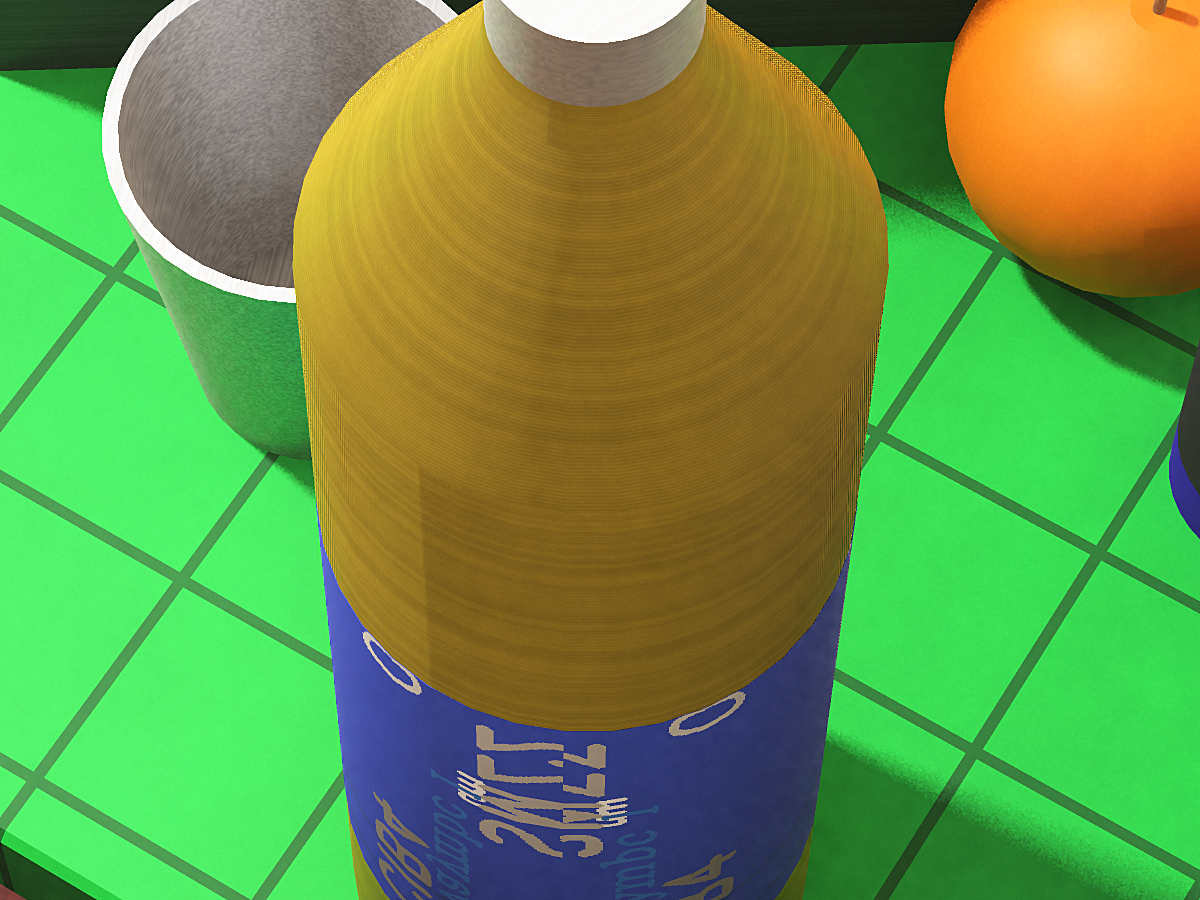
Depth estimate for pixel [702, 667], please. Use meters.

0.700 m

Which object has the greater depth, pixel [746, 405] or pixel [823, 787]?

pixel [823, 787]

Pixel [156, 4] and pixel [711, 723]: which one is nearer to the camera?

pixel [711, 723]

What depth would a depth sensor at the camera report for pixel [1015, 314] in meters?

0.925 m

Compute the depth of pixel [513, 746] in camera coordinates. Use meters.

0.721 m

what is distance between pixel [702, 667] and pixel [823, 787]
Use meters.

0.182 m

